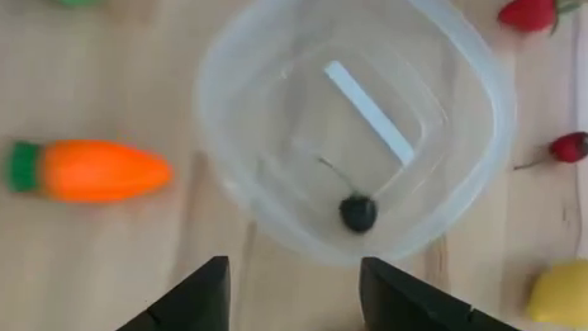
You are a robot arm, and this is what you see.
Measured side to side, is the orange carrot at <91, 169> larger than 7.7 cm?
no
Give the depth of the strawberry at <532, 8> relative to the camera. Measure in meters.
0.288 m
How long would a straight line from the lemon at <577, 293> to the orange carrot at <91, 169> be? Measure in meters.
0.306 m
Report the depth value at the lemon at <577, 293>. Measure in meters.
0.259 m
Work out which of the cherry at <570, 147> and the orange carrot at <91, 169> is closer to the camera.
the orange carrot
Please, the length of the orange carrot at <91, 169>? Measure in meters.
0.092 m
